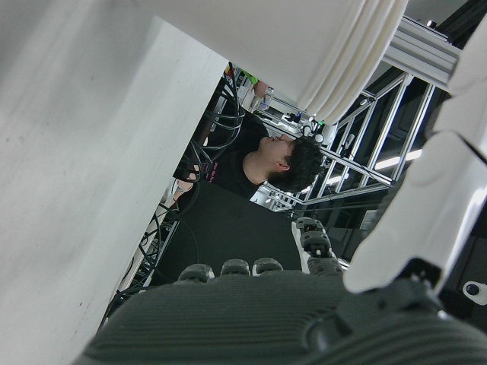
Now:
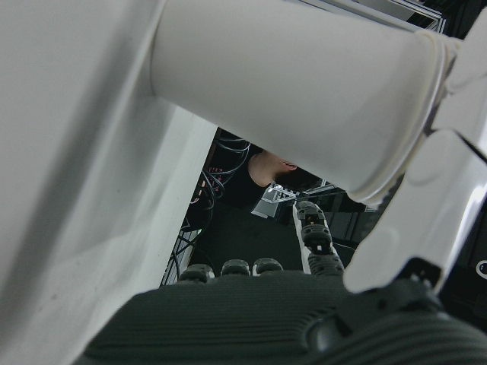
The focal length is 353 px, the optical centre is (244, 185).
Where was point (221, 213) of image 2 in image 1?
[209, 191]
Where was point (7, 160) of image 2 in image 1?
out of view
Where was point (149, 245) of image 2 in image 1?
[127, 177]
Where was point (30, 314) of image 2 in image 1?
out of view
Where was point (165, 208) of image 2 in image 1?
[146, 148]
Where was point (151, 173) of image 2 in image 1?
[130, 88]
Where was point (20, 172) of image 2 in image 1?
out of view
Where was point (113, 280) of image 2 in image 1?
[86, 183]
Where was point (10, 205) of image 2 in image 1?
out of view
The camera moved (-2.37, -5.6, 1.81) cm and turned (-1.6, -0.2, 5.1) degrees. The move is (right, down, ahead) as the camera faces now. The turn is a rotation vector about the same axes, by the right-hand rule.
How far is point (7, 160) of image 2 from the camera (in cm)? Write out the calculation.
In image 1: out of view, so can't triangulate
Depth by eye: about 7.6 cm
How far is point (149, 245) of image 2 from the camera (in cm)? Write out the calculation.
In image 1: (127, 177)
Lens distortion: small
Without the rotation = (127, 177) rotated by (1.6, 0.2, -5.1) degrees = (128, 178)
Parallax in y = 178 - 245 = -67 px
Pixels from centre = 178 - 185 = -7 px
Depth = (focal length * move down - pixels from centre * move ahead) / parallax = (353 * (-5.6) - (-7) * 1.81) / (-67) = (-1976.8 - (-12.67)) / (-67) = -1964.13 / (-67) = 29.3 cm
